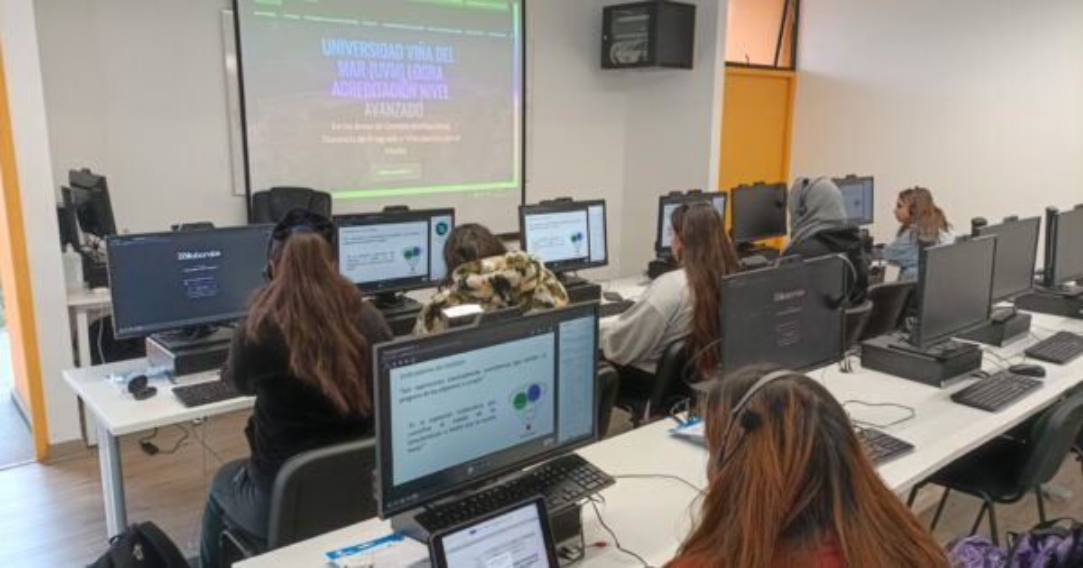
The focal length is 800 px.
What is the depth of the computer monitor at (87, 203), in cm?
376.4
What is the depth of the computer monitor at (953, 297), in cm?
270.7
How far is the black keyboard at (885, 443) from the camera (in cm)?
215.4
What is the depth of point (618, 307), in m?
3.998
